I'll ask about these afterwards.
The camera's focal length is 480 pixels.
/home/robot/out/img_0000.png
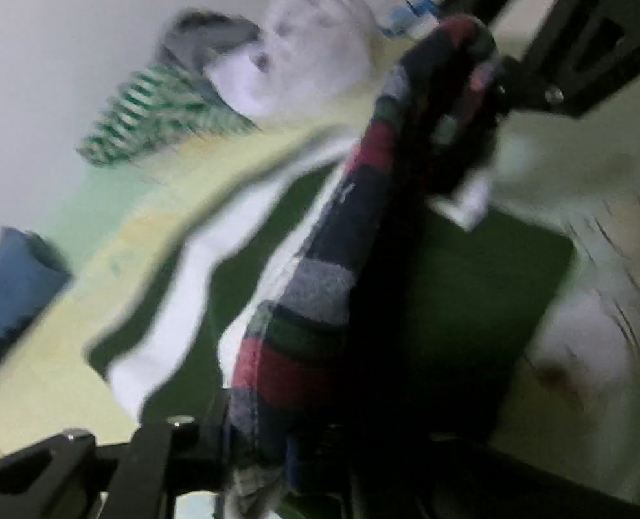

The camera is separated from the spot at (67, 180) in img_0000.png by 62.7 cm.
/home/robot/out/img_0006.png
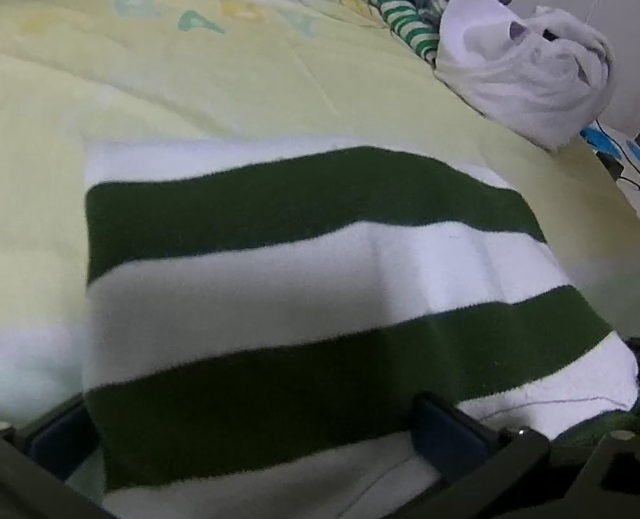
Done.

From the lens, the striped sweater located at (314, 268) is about 13.8 cm away.
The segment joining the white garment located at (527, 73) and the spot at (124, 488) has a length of 38.9 cm.
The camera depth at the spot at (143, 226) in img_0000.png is 47.5 cm.
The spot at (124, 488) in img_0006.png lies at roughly 9.2 cm from the camera.
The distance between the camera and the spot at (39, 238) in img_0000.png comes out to 54.3 cm.
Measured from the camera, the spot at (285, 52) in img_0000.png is 44.3 cm away.
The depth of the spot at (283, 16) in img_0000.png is 46.3 cm.
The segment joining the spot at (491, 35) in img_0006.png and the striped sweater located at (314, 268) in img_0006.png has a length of 30.6 cm.
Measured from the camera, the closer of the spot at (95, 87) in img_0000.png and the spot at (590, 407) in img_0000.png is the spot at (590, 407) in img_0000.png.
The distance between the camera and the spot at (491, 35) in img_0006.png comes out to 33.9 cm.
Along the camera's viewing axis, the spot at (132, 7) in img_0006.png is 29.0 cm out.
